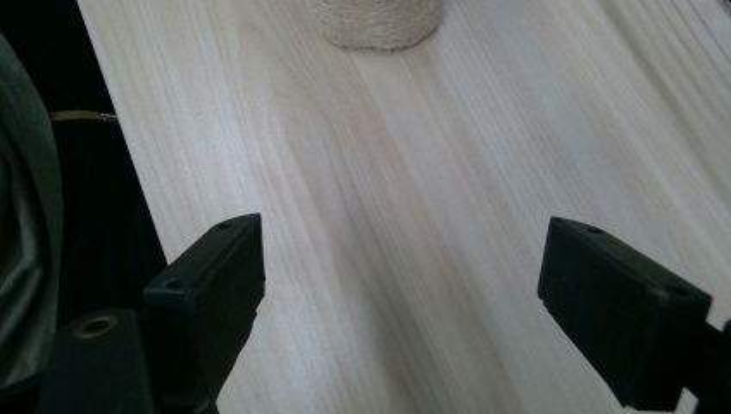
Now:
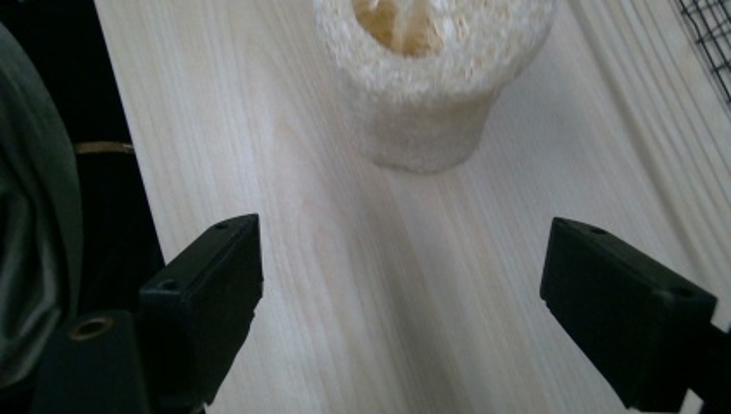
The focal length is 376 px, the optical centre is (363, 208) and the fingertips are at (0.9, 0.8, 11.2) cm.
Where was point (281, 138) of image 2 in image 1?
[247, 37]
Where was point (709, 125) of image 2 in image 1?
out of view
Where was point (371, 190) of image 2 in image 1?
[343, 80]
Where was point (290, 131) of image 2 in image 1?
[255, 29]
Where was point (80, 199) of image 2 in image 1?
[57, 163]
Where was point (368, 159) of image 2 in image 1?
[333, 43]
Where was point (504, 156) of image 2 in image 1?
[472, 28]
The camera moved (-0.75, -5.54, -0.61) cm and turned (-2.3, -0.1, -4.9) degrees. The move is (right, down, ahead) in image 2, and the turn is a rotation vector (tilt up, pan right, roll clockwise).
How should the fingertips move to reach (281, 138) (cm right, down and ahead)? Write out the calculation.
Same point in image 1: (247, 37)
Lens distortion: small
Without the rotation = (247, 37) rotated by (2.3, 0.1, 4.9) degrees = (261, 9)
Parallax in y = 9 - 138 = -129 px
Pixels from centre = 9 - 208 = -199 px
Depth = (focal length · move down - pixels from centre · move ahead) / parallax = (376 · (-5.54) - (-199) · (-0.61)) / (-129) = (-2083.04 - 121.39) / (-129) = -2204.43 / (-129) = 17.1 cm
Right of the camera = (x - centre x) · depth / focal length = (281 - 363) · 17.1 / 376 = -3.7 cm
Down from the camera = (y - centre y) · depth / focal length = (138 - 208) · 17.1 / 376 = -3.2 cm
Offset = (right, down, depth) - fingertips = (-3.7, -3.2, 17.1) - (0.9, 0.8, 11.2) = (-4.6, -4.0, 5.9) cm
If I closed now, would that point be between the fingertips? no
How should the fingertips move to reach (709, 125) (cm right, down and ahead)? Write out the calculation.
Same point in image 1: out of view, so can't triangulate
Estimated depth ≈ 15.1 cm
Right of the camera = (x - centre x) · depth / focal length = (709 - 363) · 15.1 / 376 = 13.9 cm
Down from the camera = (y - centre y) · depth / focal length = (125 - 208) · 15.1 / 376 = -3.3 cm
Offset = (right, down, depth) - fingertips = (13.9, -3.3, 15.1) - (0.9, 0.8, 11.2) = (13.0, -4.1, 3.9) cm
If I closed now, would that point be between the fingertips? no
